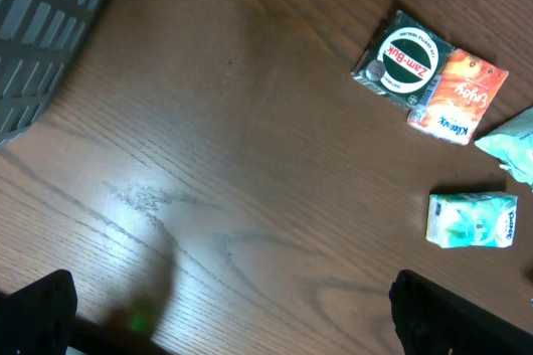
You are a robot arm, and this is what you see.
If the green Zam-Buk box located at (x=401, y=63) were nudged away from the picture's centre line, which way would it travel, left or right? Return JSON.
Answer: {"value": "right"}
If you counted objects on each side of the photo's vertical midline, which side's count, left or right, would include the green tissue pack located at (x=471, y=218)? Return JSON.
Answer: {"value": "right"}
